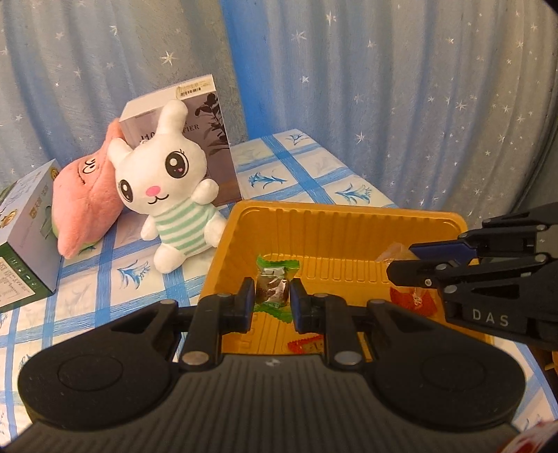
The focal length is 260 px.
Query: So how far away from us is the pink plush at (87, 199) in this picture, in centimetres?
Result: That's 32.2 cm.
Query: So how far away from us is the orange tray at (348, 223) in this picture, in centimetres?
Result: That's 27.9 cm.
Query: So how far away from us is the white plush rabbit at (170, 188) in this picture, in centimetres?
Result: That's 27.2 cm.
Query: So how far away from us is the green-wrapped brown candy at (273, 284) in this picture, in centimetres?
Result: That's 15.1 cm.
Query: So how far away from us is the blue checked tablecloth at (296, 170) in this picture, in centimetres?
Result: That's 45.6 cm.
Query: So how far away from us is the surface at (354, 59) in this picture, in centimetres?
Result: That's 46.8 cm.
